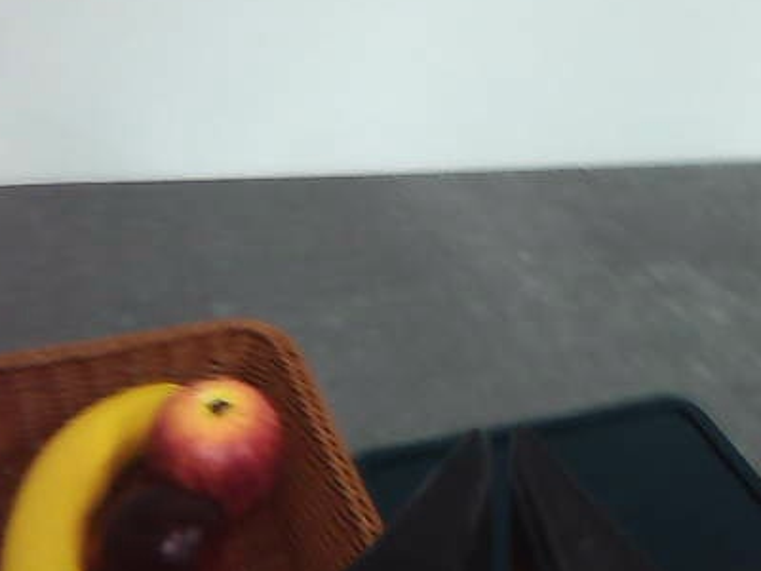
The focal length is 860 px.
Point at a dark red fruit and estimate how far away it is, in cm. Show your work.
Pixel: (155, 545)
Endpoints: (89, 543), (220, 559)
Span in pixels = sqrt((220 - 89)^2 + (559 - 543)^2) = 132 px
Physical span ≈ 5.8 cm
Depth = focal length * physical span / span in pixels = 860 * 5.8 / 132 = 37.8 cm
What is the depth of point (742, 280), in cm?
82.3
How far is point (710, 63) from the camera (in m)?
0.953
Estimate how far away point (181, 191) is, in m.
0.762
